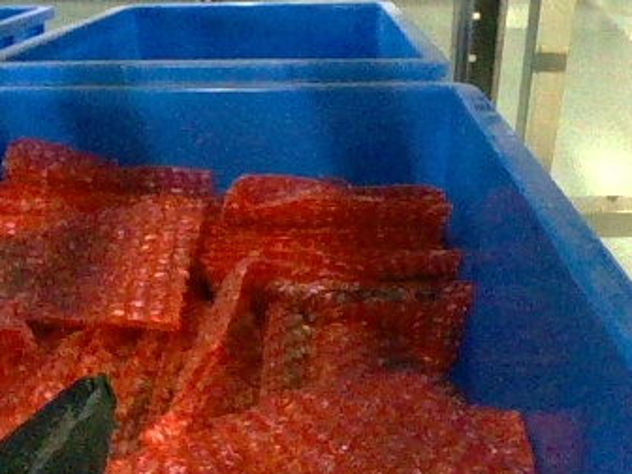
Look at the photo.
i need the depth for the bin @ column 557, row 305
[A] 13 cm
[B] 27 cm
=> B
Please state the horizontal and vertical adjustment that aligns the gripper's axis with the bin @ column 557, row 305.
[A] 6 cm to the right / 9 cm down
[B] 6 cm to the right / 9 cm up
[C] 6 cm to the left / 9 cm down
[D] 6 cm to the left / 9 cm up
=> A
